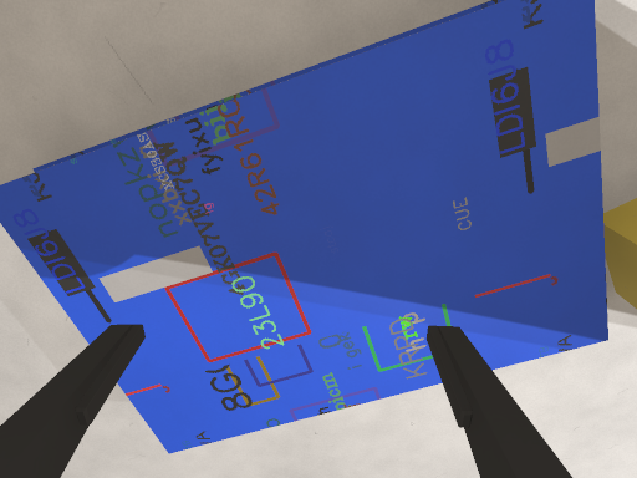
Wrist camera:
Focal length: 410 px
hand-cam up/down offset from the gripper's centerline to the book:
up: 1.0 centimetres
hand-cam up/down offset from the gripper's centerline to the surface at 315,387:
down: 6.5 centimetres
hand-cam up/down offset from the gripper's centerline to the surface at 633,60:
up: 6.2 centimetres
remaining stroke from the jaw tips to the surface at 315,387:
4.9 centimetres
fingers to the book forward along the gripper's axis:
4.7 centimetres
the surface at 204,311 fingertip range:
6.4 centimetres
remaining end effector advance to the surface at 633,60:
7.9 centimetres
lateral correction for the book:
right: 1.5 centimetres
